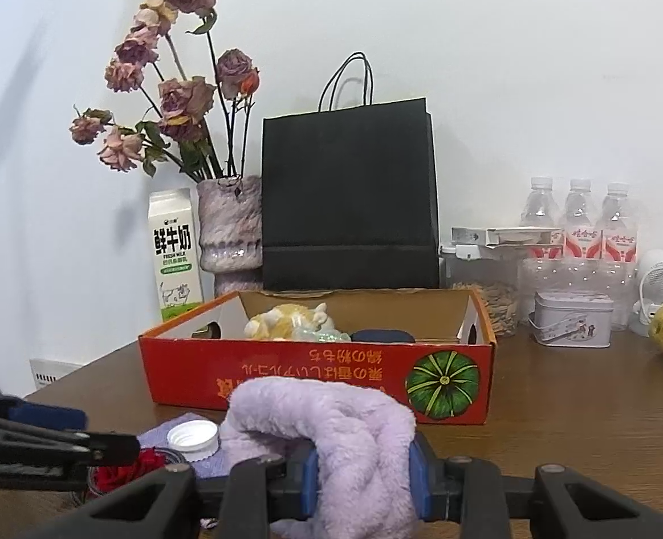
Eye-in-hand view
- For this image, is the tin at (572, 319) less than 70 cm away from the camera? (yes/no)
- Yes.
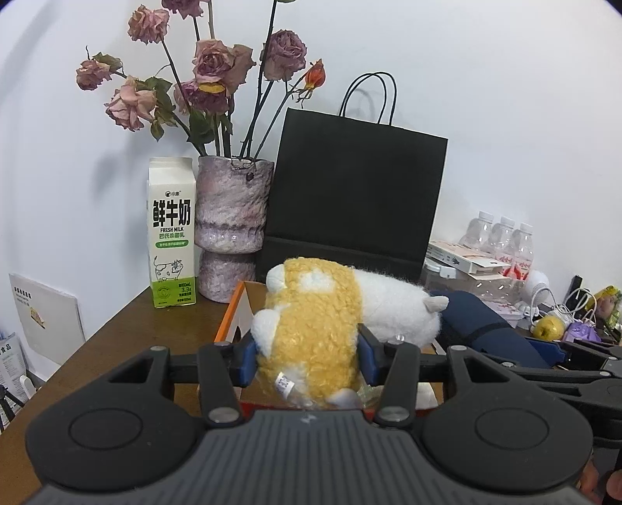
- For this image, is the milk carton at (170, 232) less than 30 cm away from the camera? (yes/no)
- No.
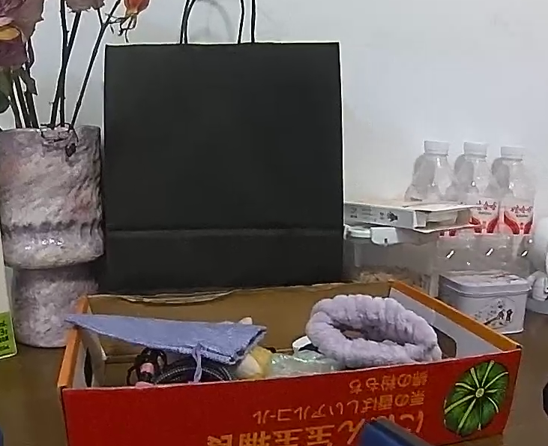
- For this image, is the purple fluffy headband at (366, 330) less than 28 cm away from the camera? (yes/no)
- No.
